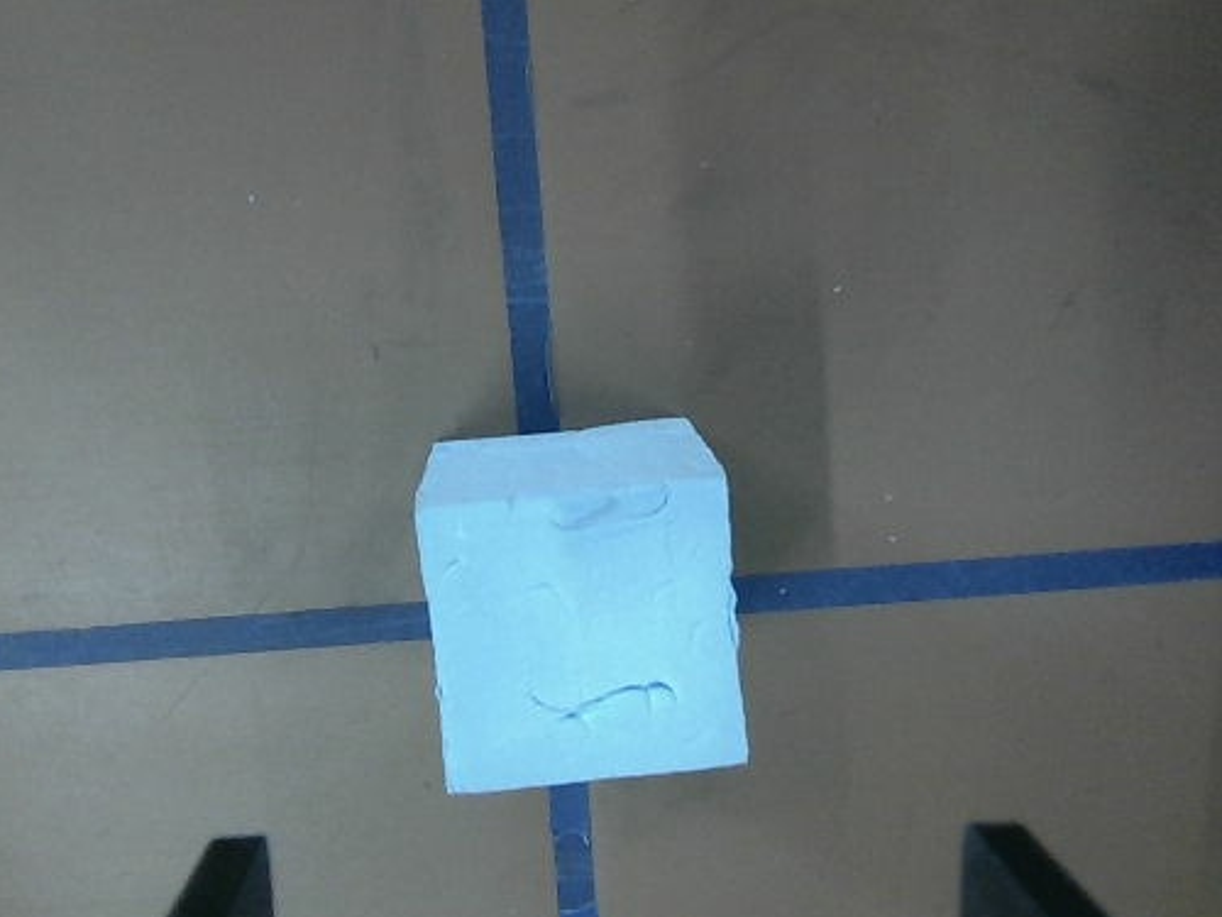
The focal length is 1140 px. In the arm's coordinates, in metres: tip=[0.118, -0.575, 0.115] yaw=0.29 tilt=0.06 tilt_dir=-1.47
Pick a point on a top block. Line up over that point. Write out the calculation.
Top block: pixel (573, 548)
Going straight down, the gripper lands at: (591, 692)
Error right in the picture ≈ -0.003 m
Error up in the picture ≈ 0.029 m
Picture right, in the arm's axes = (cos(yaw), sin(yaw)) = (cos(0.29), sin(0.29)) = (0.958, 0.286)
Picture up, in the arm's axes = (-sin(yaw), cos(yaw)) = (-0.286, 0.958)
Move = error right × picture right + error up × picture up = -0.003 × (0.958, 0.286) + 0.029 × (-0.286, 0.958) = (-0.011, 0.027) m
Target = tip + move = (0.118, -0.575) + (-0.011, 0.027) = (0.107, -0.548) m
Length of the move = √((-0.011)² + 0.027²) = 0.029 m
Lined up before moving (within 0.02 m)? 0.029 ≥ 0.02, so no
